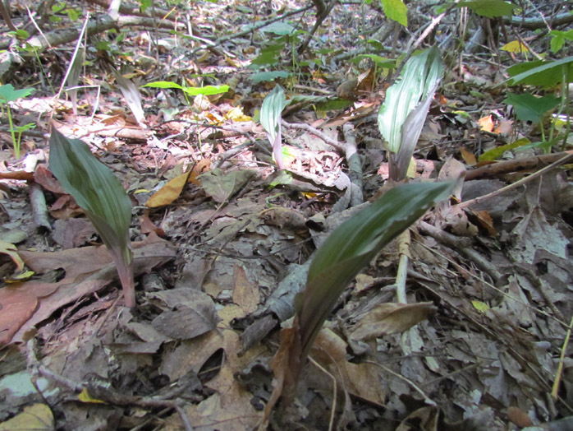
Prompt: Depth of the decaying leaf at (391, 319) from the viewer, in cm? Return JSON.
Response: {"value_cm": 26.8}

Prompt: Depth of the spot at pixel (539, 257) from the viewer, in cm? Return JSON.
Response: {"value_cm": 35.1}

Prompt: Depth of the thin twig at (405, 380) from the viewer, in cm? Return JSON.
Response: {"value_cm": 25.5}

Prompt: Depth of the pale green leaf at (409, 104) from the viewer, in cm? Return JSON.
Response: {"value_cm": 46.6}

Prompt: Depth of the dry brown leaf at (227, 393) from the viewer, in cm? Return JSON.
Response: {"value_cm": 25.2}

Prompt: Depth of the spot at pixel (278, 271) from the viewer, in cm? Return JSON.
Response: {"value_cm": 35.9}

